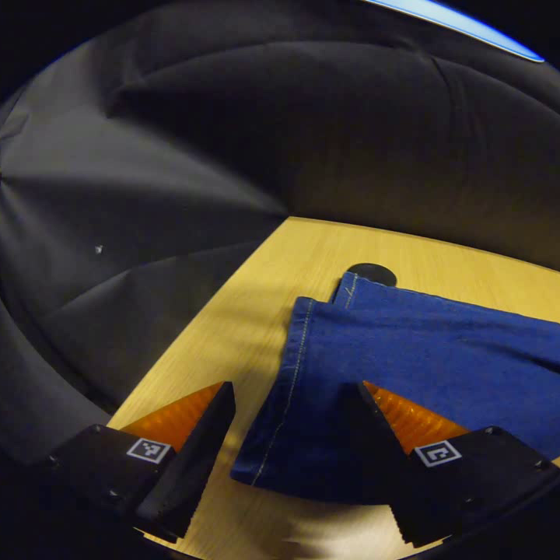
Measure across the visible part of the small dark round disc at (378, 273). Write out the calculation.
Real size: about 5.5 cm
Edges: (352, 265), (396, 279)
Apparent size = sqrt((396 - 352)^2 + (279 - 265)^2) = 46 px
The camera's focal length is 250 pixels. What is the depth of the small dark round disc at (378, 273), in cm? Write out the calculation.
Depth = focal length * real size / apparent size = 250 * 5.5 / 46 = 29.9 cm
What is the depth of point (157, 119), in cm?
22.8
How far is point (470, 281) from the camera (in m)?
0.269
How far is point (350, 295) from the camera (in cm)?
24.0
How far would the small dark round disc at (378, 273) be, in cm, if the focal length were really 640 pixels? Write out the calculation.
Depth = focal length * real size / apparent size = 640 * 5.5 / 46 = 76.5 cm
